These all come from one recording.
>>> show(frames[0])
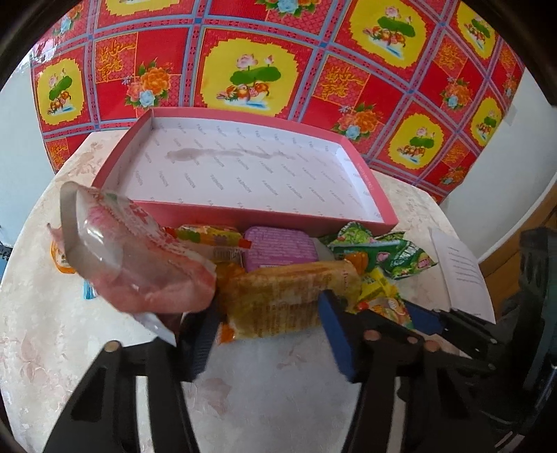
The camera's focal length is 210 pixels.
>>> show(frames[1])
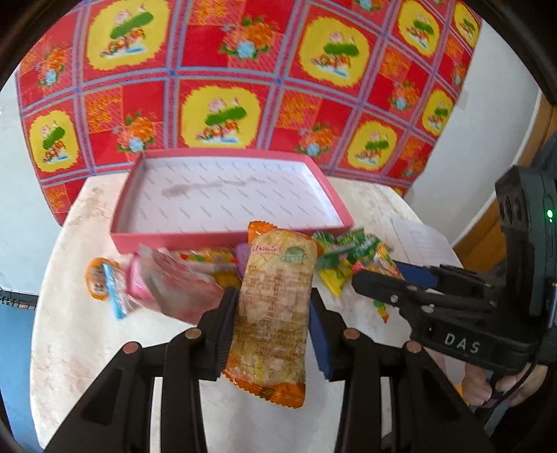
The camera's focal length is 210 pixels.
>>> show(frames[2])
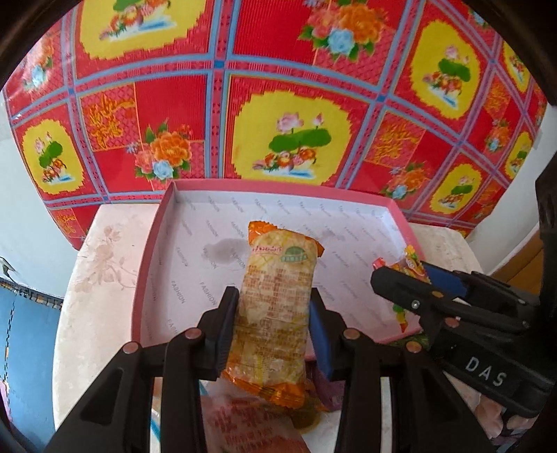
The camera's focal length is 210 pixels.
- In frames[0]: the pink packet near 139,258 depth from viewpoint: 0.058 m
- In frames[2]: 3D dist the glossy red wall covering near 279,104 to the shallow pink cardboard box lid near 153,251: 0.167 m
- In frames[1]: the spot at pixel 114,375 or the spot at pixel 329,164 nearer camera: the spot at pixel 114,375
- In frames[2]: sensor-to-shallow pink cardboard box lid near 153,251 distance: 0.167 m
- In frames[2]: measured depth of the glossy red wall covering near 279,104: 0.159 m
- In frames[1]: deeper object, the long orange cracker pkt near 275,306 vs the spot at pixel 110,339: the spot at pixel 110,339
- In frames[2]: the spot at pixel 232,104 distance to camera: 0.154 m
